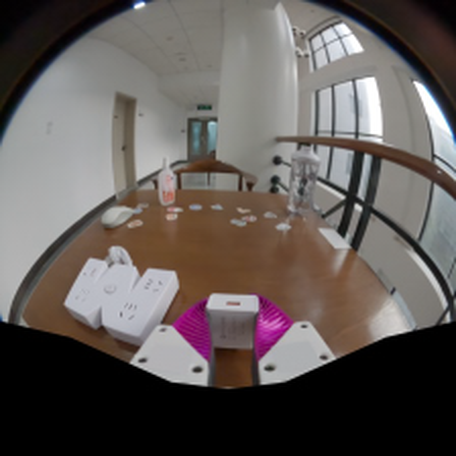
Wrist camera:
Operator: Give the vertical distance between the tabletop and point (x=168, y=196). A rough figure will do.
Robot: About 3 cm
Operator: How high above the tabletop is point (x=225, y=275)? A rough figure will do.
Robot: About 0 cm
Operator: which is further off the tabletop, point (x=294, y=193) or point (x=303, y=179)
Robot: Point (x=303, y=179)
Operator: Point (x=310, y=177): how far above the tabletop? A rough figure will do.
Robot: About 13 cm
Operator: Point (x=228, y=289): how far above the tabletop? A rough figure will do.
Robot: About 0 cm
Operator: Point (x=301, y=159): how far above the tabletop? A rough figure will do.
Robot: About 17 cm
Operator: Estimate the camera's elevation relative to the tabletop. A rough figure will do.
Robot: About 20 cm
